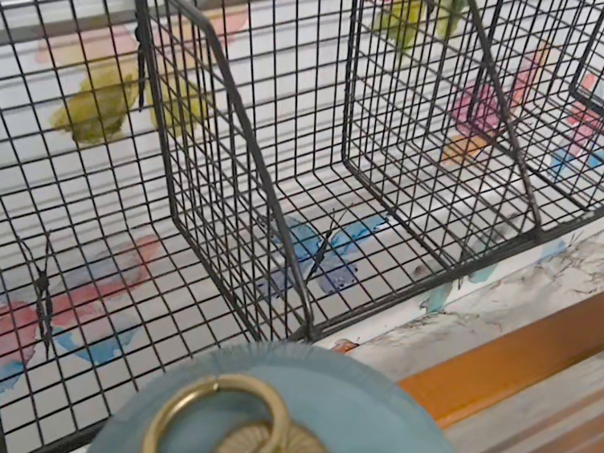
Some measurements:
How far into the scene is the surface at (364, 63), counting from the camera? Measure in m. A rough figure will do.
0.35 metres

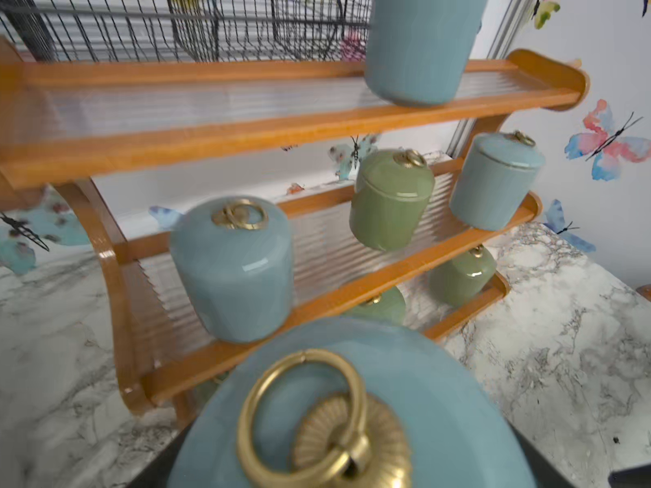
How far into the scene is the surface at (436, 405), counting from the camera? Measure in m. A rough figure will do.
0.06 metres

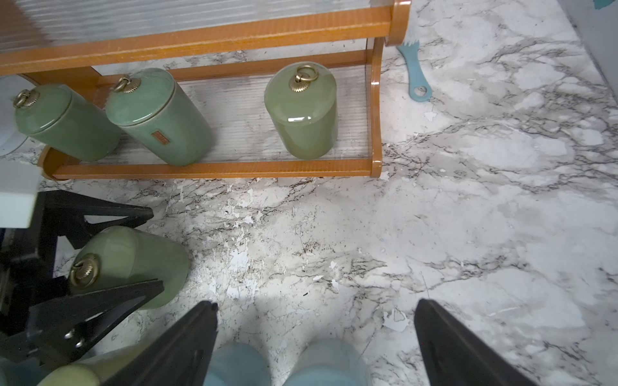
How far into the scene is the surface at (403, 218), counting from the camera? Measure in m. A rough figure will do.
0.26 metres

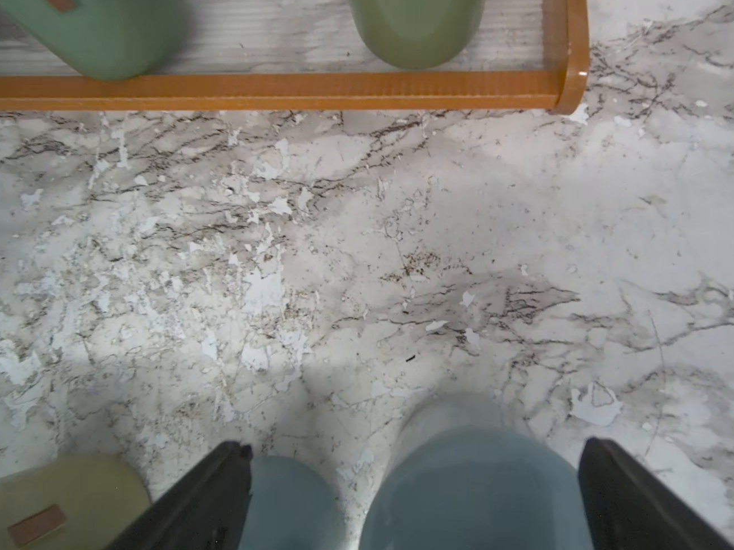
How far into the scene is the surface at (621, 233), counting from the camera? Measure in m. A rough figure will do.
0.20 metres

